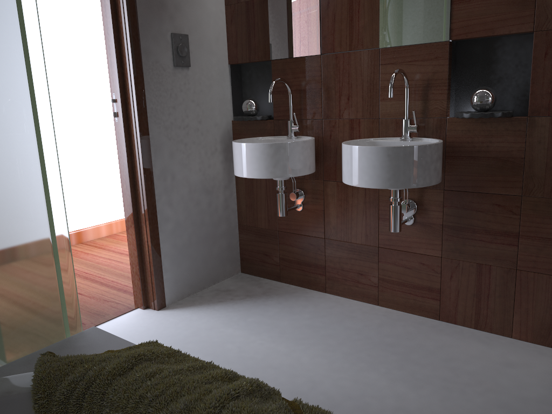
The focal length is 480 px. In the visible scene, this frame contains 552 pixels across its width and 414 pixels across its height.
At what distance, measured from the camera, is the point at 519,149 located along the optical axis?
1.92 metres

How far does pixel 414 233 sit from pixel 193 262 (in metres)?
1.22

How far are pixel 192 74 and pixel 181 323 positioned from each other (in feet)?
4.25

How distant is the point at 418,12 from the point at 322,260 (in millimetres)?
1314

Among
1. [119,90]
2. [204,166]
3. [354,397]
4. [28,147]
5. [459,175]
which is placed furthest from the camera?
[204,166]

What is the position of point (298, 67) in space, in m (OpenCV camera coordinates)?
(0.12, -0.72, 2.47)

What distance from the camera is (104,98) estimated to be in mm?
3905

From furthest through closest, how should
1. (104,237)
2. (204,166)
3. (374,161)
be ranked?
(104,237) → (204,166) → (374,161)

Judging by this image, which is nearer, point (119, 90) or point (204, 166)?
point (119, 90)

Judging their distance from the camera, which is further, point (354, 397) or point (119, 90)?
point (119, 90)

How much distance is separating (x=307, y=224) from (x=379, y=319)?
2.10 ft

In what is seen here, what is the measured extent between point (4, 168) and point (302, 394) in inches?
48.9

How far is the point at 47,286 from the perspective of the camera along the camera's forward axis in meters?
1.26

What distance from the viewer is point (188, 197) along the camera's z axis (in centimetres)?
262

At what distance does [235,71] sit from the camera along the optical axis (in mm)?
2812

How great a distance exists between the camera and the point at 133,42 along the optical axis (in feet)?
7.36

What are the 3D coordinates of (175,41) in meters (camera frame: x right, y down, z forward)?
(-0.51, -0.84, 2.43)

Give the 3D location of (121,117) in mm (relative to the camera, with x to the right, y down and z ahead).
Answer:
(-756, -435, 2332)

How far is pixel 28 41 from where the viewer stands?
3.79 ft

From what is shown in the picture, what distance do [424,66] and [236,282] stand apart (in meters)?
1.60

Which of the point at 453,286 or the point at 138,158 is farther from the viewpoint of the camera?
the point at 138,158

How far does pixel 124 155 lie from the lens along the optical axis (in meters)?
2.37

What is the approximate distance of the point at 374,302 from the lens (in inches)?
97.5
